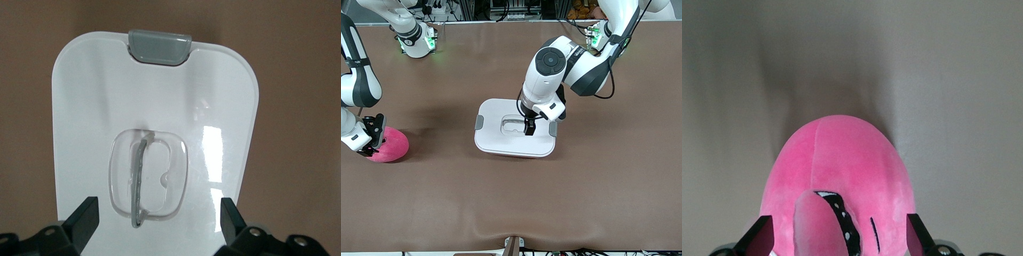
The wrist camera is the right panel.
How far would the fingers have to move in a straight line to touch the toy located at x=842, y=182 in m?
That's about 0.026m.

